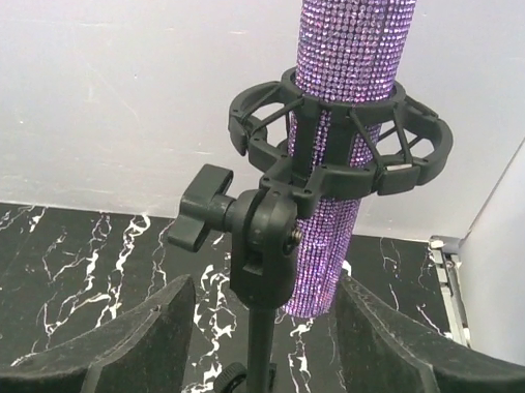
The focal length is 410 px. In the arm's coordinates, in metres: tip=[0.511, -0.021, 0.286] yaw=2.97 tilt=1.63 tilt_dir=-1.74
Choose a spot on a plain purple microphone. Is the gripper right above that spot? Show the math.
Plain purple microphone: at (355, 22)
Spot straight below the gripper: (263, 286)
Offset right in the image: about 0.028 m
Offset up in the image: about 0.056 m
Image right, in the arm's axes = (cos(yaw), sin(yaw)) = (cos(2.97), sin(2.97)) = (-0.985, 0.171)
Image up, in the arm's axes = (-sin(yaw), cos(yaw)) = (-0.171, -0.985)
Move = offset right * image right + offset up * image up = 0.028 * (-0.985, 0.171) + 0.056 * (-0.171, -0.985) = (-0.037, -0.050) m
New position = tip + move = (0.511, -0.021) + (-0.037, -0.050) = (0.474, -0.071) m
Distance to move = sqrt((-0.037)^2 + (-0.050)^2) = 0.062 m
Lined up (within 0.02 m)? 0.062 >= 0.02, so no
